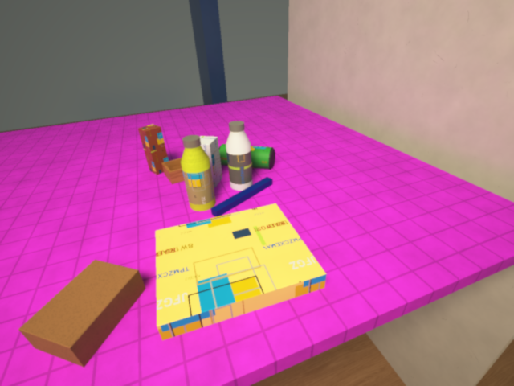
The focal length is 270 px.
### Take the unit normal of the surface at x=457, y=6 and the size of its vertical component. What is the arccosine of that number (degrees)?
approximately 90 deg

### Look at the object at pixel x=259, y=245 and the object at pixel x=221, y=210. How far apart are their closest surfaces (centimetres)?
approximately 3.4 cm

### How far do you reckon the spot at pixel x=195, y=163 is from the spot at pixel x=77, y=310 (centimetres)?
approximately 26.3 cm

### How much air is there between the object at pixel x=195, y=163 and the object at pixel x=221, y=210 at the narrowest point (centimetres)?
approximately 1.6 cm

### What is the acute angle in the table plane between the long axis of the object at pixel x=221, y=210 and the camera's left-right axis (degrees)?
approximately 47 deg

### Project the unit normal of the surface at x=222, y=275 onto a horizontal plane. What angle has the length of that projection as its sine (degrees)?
approximately 0 deg

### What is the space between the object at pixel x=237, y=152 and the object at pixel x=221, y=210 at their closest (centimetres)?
approximately 1.1 cm

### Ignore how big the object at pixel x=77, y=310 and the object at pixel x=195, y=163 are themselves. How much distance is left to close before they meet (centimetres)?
approximately 18.1 cm

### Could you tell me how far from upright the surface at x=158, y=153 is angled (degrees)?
approximately 0 deg

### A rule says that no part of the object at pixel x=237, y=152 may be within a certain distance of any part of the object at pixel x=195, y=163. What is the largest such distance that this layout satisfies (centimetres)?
approximately 5.1 cm

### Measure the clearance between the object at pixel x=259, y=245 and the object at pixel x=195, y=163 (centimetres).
approximately 6.5 cm

